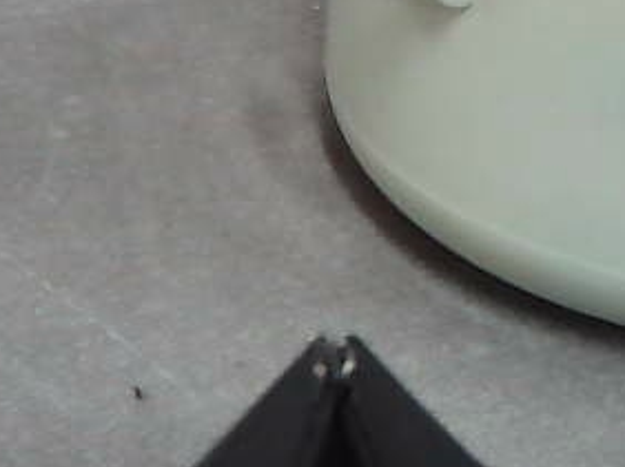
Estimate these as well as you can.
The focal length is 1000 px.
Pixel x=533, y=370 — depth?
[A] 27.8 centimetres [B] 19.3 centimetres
[A]

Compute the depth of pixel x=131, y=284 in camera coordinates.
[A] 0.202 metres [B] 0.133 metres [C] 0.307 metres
[C]

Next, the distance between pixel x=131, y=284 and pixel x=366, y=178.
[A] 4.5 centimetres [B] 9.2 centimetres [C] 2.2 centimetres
[B]

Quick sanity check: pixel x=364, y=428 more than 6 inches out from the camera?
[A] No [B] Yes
[A]

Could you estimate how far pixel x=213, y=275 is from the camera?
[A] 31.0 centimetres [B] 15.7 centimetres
[A]

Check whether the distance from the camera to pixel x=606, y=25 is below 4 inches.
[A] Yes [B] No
[B]

